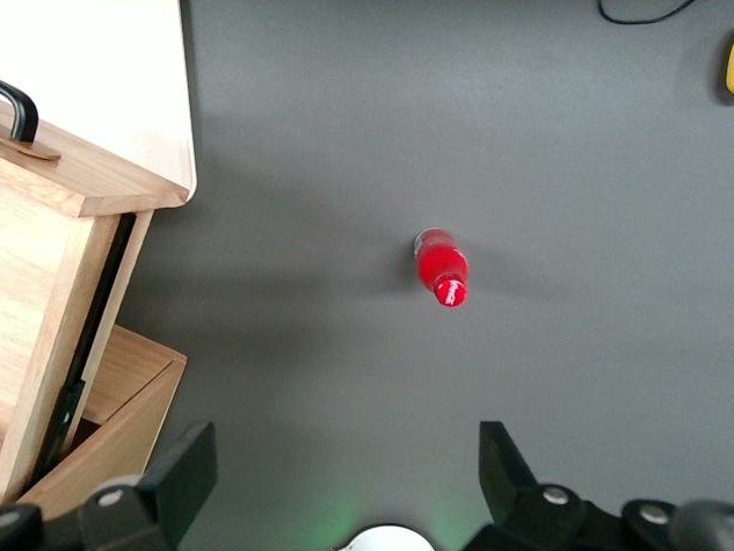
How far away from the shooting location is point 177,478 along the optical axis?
0.117 meters

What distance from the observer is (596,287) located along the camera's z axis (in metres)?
0.580

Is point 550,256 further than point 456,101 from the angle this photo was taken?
Yes

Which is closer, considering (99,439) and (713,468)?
(99,439)

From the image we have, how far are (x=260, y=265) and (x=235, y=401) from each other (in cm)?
21.3

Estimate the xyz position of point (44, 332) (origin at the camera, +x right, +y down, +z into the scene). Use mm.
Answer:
(-237, 42, 327)

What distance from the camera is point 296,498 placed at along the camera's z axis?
0.693 meters

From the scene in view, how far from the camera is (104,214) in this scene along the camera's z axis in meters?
0.300

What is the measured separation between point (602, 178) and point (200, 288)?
1.764ft

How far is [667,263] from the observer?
56.7 centimetres

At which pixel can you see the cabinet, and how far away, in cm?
[122, 385], 52.9 cm

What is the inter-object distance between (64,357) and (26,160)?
0.157m

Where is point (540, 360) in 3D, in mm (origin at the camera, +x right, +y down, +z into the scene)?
(240, 117, 611)

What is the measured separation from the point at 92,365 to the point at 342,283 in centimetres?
29.8

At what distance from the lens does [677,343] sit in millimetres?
596

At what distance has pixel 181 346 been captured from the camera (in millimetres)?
632

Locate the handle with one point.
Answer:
(19, 107)

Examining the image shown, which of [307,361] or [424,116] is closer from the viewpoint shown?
[424,116]

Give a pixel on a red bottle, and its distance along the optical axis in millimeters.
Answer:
[443, 269], 425 millimeters

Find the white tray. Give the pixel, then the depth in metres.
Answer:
(110,67), 0.537 metres

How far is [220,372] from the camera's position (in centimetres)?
64.1
